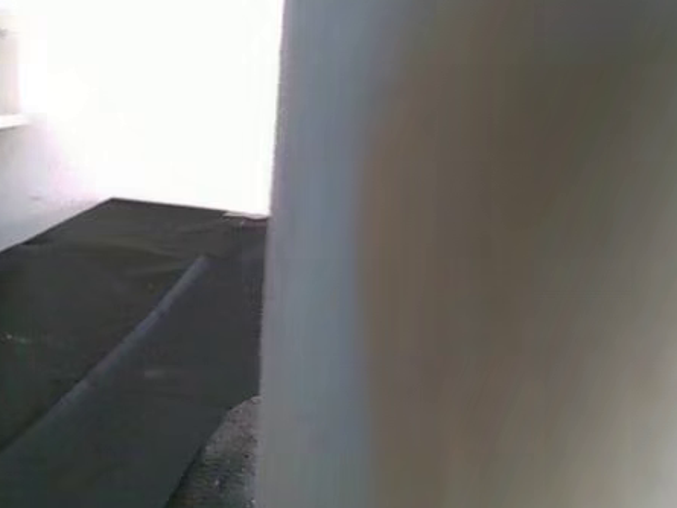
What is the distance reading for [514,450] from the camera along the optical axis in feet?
0.14

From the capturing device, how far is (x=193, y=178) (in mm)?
813

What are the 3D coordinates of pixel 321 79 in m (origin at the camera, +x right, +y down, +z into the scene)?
(-0.001, -0.015, 0.052)

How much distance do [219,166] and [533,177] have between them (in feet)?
2.60

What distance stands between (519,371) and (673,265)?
0.038 ft

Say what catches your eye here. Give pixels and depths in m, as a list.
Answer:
- upright leg [554, 234]: 0.039 m

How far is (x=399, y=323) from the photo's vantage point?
0.04 metres

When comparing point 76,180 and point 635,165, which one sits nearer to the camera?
point 635,165

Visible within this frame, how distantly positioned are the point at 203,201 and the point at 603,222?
818mm

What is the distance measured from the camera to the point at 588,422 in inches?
1.59

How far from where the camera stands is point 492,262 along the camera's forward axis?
40 millimetres

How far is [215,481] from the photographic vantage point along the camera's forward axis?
0.07 meters

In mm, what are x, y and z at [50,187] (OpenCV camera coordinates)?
(-383, -88, 811)

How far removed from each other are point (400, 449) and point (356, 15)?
0.110 feet

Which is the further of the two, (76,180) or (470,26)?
(76,180)

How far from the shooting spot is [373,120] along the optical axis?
0.157 feet

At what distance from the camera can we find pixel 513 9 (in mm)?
38

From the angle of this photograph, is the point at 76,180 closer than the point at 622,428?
No
